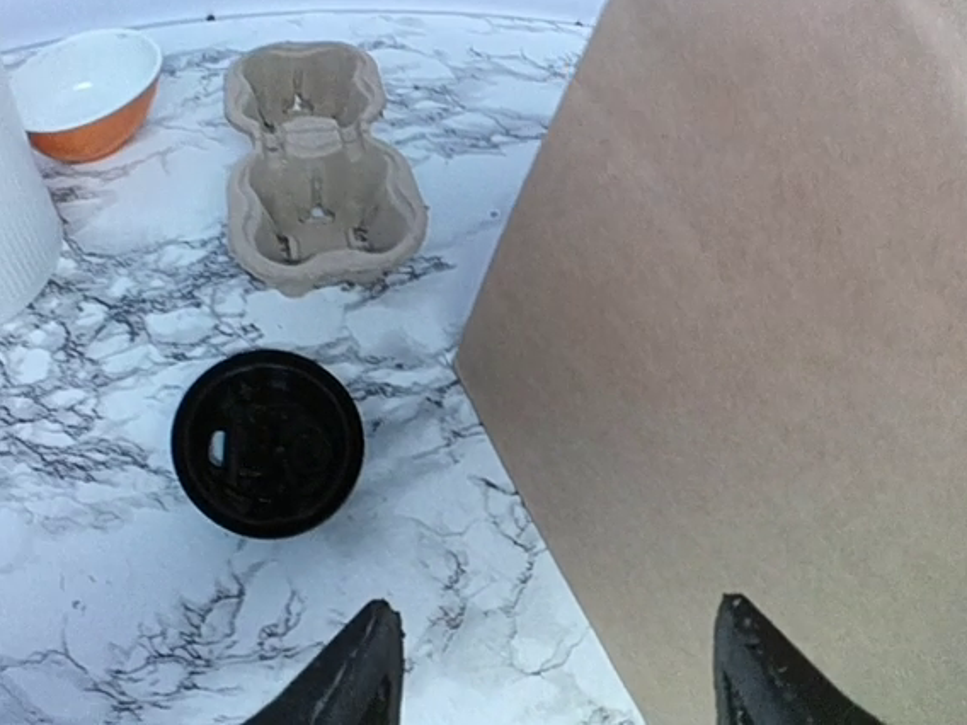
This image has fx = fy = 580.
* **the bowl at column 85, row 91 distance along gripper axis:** 27.0 cm.
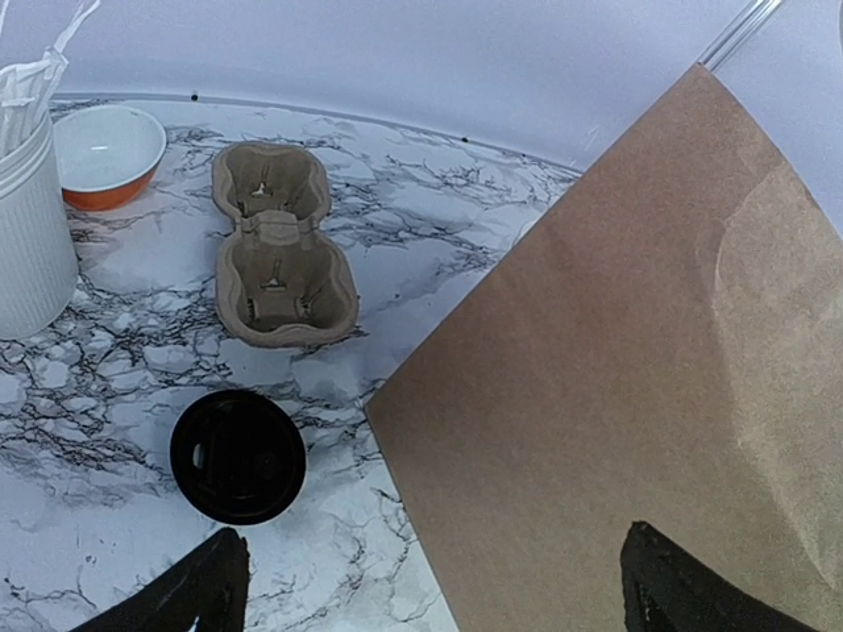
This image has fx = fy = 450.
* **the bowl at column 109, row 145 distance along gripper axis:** 28.7 cm.
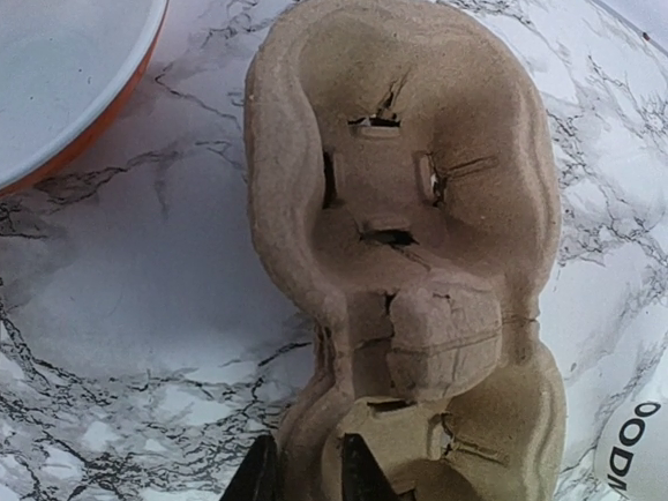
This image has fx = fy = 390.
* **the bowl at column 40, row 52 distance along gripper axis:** 8.1 cm.
